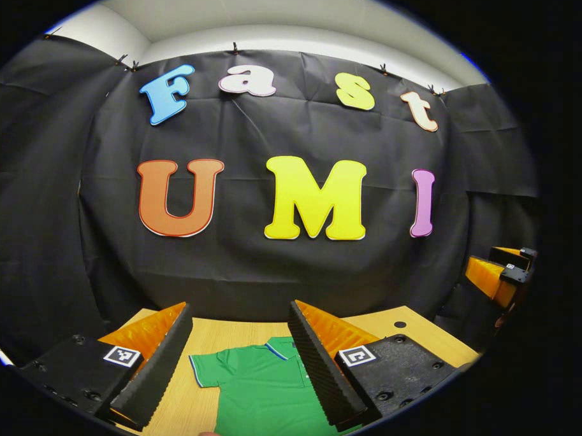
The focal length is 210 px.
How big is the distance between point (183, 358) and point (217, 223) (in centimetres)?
46.3

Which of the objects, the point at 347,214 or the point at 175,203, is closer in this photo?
the point at 175,203

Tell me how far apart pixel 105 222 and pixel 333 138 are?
2.824 ft

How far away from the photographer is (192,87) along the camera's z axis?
589 mm

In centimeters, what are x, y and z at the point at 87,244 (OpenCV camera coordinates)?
(-68.2, 10.3, 42.9)

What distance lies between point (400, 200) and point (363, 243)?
227 mm

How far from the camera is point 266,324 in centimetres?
58.2

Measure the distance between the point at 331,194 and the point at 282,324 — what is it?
0.508 meters

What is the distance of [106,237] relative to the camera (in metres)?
0.466

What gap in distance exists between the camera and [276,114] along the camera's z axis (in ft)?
2.132

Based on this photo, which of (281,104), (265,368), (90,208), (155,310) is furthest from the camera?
(281,104)

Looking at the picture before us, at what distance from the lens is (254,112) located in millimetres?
637

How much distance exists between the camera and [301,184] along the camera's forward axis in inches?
25.00

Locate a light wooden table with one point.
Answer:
(412, 331)

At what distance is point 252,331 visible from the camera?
0.529 m

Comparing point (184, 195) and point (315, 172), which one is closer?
point (184, 195)

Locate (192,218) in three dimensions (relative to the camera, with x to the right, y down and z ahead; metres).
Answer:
(-0.303, 0.001, 0.580)

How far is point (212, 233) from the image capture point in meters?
0.596
